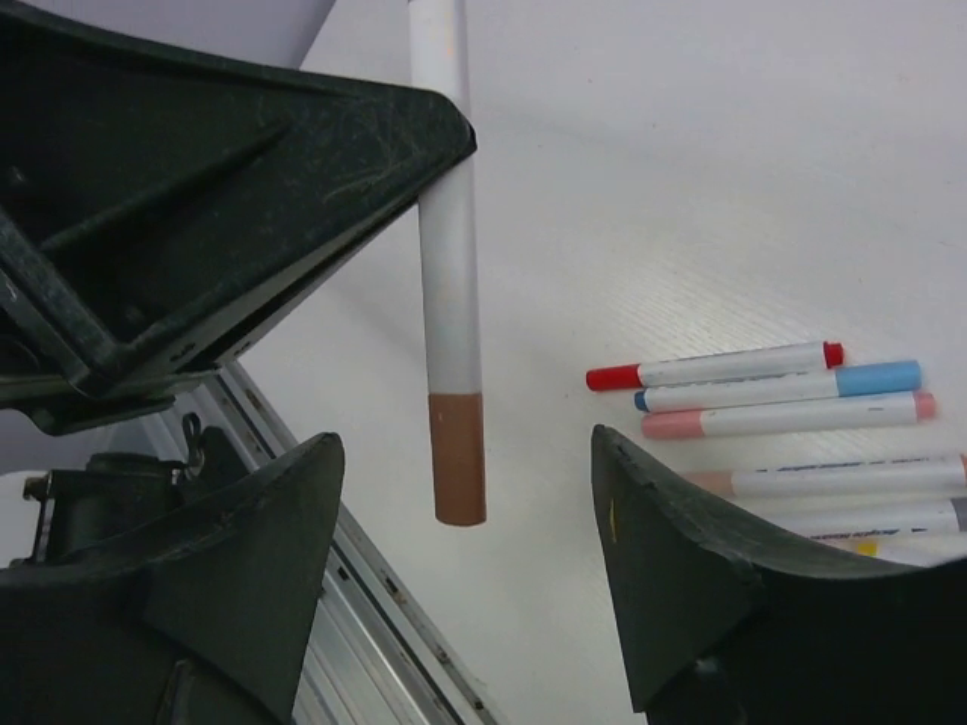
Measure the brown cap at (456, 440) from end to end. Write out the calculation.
Actual size ~ 3.0 cm
Edge pixels: (455, 395), (460, 525)
Apparent size = sqrt((460 - 455)**2 + (525 - 395)**2) = 130 px
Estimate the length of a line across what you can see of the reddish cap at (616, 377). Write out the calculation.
Actual size ~ 2.8 cm
Edge pixels: (586, 382), (637, 375)
Apparent size = sqrt((637 - 586)**2 + (382 - 375)**2) = 51 px
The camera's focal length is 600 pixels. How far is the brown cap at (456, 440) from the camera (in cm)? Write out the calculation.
Depth = focal length * actual size / apparent size = 600 * 3.0 / 130 = 13.8 cm
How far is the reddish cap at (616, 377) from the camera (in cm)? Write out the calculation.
Depth = focal length * actual size / apparent size = 600 * 2.8 / 51 = 32.9 cm
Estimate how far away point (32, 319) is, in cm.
9.6
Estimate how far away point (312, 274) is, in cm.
13.5
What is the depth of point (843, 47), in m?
0.291
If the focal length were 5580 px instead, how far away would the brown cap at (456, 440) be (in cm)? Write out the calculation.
Depth = focal length * actual size / apparent size = 5580 * 3.0 / 130 = 128.8 cm
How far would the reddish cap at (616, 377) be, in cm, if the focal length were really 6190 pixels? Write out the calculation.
Depth = focal length * actual size / apparent size = 6190 * 2.8 / 51 = 339.8 cm
